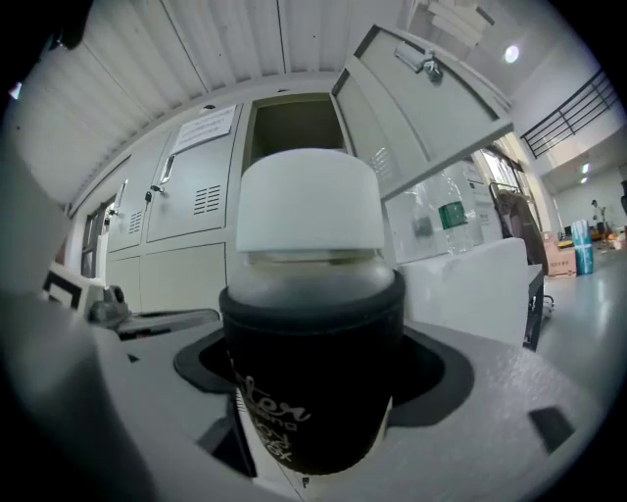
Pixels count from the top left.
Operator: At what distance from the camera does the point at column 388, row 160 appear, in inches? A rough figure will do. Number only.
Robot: 8
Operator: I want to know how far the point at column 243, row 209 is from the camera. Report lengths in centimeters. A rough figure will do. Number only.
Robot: 9
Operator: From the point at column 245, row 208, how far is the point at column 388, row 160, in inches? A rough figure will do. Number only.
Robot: 10
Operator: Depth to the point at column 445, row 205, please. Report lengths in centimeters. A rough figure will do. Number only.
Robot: 28
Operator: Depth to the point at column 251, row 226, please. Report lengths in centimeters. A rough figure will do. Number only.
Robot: 9
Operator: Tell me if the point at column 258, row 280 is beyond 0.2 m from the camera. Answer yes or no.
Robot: No.
